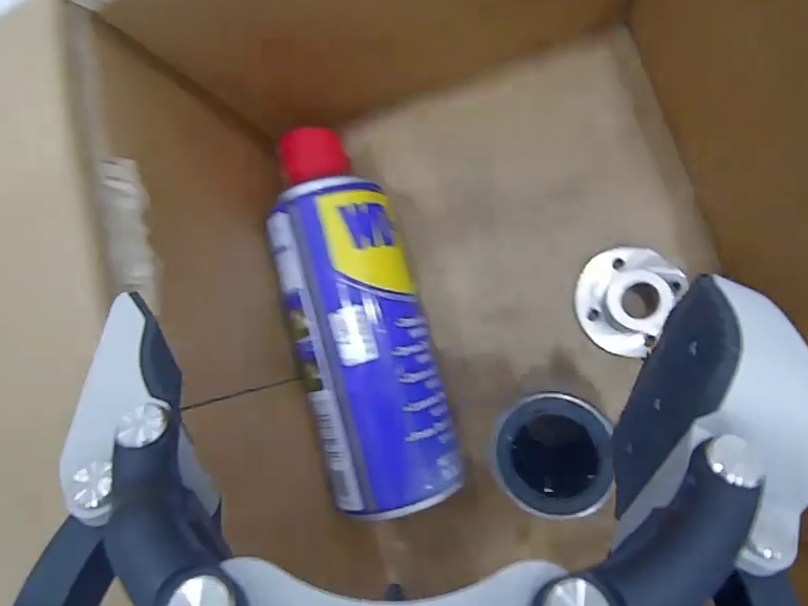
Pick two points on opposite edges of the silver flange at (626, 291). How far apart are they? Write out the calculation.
True span ~ 5.7 cm
Opposite edges: (596, 345), (651, 249)
Span in the image = sqrt((651 - 596)**2 + (345 - 249)**2) = 111 px
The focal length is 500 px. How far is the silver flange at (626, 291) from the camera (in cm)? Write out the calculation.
Distance = focal length * true span / span in the image = 500 * 5.7 / 111 = 25.7 cm
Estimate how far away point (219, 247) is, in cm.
21.1
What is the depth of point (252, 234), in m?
0.243
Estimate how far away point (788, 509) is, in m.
0.071
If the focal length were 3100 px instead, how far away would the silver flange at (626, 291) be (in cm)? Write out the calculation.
Distance = focal length * true span / span in the image = 3100 * 5.7 / 111 = 159.2 cm
